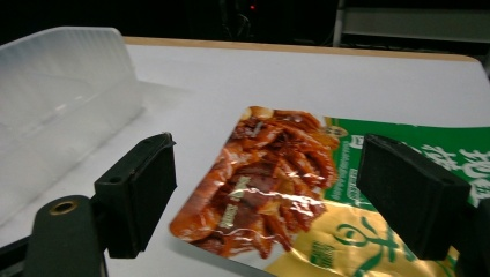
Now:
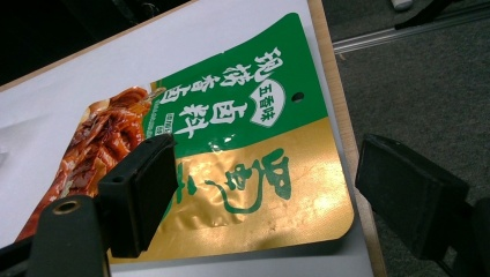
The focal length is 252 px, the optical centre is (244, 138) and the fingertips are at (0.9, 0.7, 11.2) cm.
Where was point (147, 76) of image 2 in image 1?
[311, 106]
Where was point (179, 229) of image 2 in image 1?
out of view
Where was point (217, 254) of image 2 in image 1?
out of view
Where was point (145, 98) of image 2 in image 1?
[323, 130]
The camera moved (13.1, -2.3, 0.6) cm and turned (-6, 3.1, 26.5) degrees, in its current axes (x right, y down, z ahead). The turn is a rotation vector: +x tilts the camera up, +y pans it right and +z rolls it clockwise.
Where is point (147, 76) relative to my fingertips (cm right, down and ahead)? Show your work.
Match in image 1: (311, 106)
Lens distortion: small
Without the rotation = (311, 106) rotated by (6, -3.1, -26.5) degrees = (271, 56)
Disparity in x = 271 - 147 = 124 px
Pixels from centre = 271 - 244 = 27 px
Depth = (focal length · move right - pixels from centre · move ahead) / disparity = (252 · 13.1 - 27 · 0.6) / 124 = (3301.2 - 16.2) / 124 = 3285 / 124 = 26.5 cm
Right of the camera = (x - centre x) · depth / focal length = (147 - 244) · 26.5 / 252 = -10.2 cm
Down from the camera = (y - centre y) · depth / focal length = (76 - 138) · 26.5 / 252 = -6.5 cm
From the fingertips = (right, down, depth) - fingertips = (-10.2, -6.5, 26.5) - (0.9, 0.7, 11.2) = (-11.1, -7.2, 15.3) cm
Between the fingers? no
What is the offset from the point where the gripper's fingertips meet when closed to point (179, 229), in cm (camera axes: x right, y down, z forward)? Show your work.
Match in image 1: out of view, so can't triangulate
Depth by eye ≈ 13.4 cm
Right of the camera = (x - centre x) · depth / focal length = (179 - 244) · 13.4 / 252 = -3.5 cm
Down from the camera = (y - centre y) · depth / focal length = (229 - 138) · 13.4 / 252 = 4.8 cm
From the fingertips = (right, down, depth) - fingertips = (-3.5, 4.8, 13.4) - (0.9, 0.7, 11.2) = (-4.4, 4.1, 2.2) cm
Between the fingers? no
